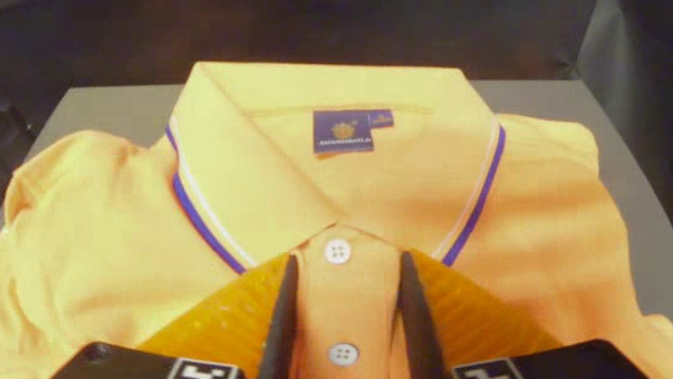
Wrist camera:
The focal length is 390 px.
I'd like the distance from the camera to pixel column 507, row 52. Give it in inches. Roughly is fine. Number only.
20
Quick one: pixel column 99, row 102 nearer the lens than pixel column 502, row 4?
Yep.
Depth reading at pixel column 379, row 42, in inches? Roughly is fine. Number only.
22
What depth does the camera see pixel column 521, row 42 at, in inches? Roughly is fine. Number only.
20
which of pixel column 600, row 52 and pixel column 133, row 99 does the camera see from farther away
pixel column 600, row 52
